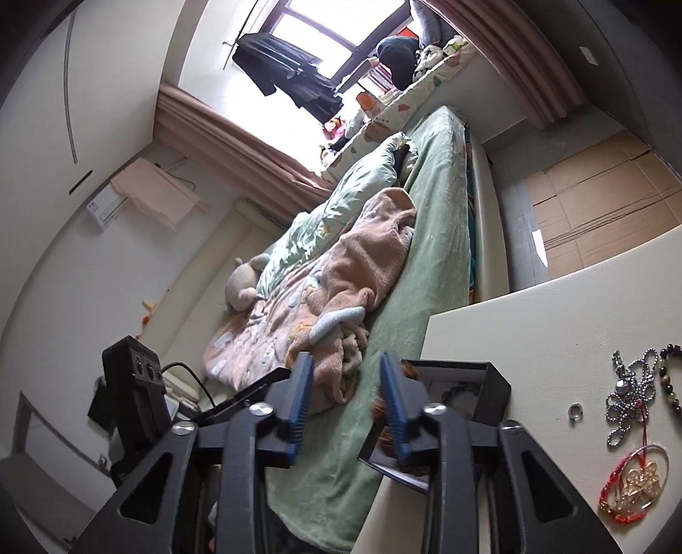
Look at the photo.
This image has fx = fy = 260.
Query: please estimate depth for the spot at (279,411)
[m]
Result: 0.08m.
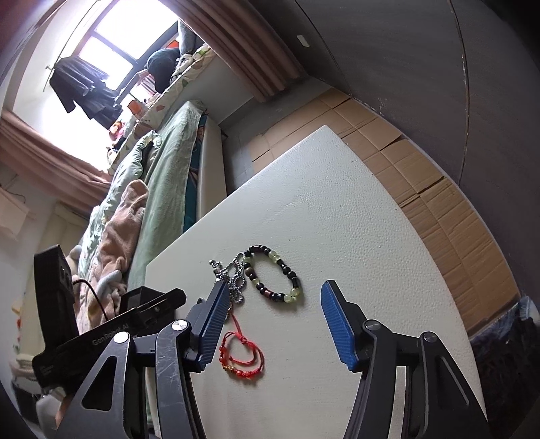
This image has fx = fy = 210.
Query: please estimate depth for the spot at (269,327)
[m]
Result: 0.18m.
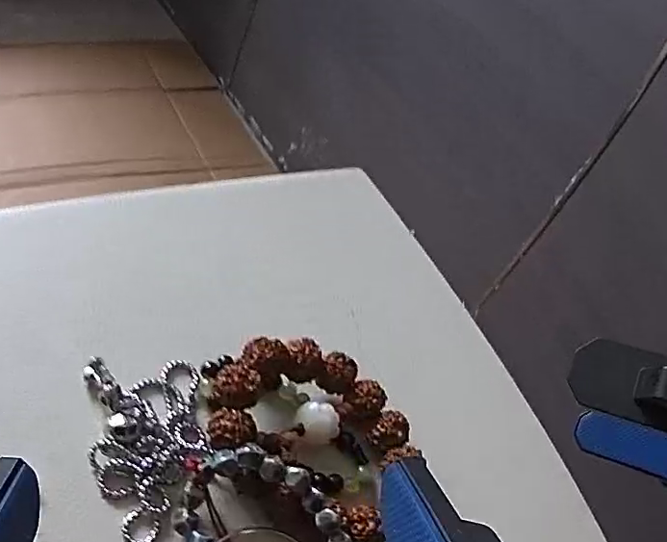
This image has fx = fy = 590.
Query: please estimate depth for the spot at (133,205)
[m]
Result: 0.29m.
